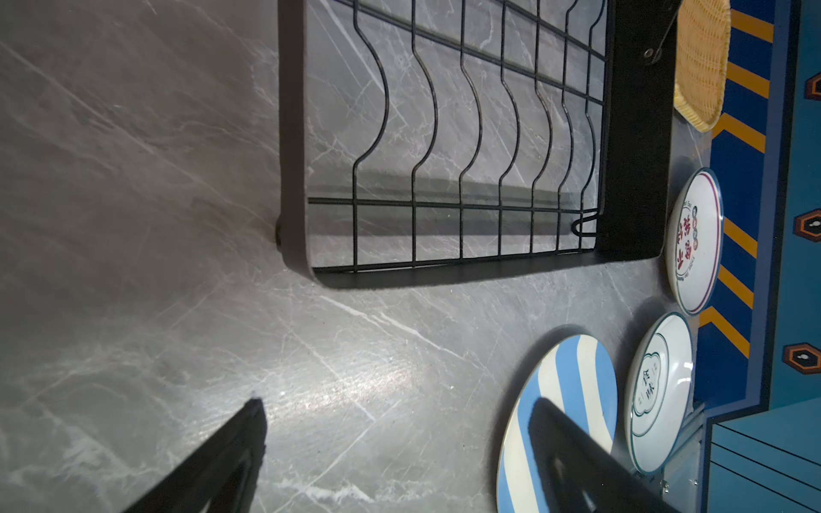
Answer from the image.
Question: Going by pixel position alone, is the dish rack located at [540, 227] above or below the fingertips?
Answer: Above.

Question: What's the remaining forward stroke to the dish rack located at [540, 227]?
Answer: 17.9 cm.

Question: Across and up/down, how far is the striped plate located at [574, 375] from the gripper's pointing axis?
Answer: Right: 18.3 cm, then down: 15.8 cm.

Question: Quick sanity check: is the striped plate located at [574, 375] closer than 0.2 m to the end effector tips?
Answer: Nope.

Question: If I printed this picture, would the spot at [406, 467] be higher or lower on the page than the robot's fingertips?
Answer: Lower.

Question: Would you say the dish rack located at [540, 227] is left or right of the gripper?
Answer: Right.

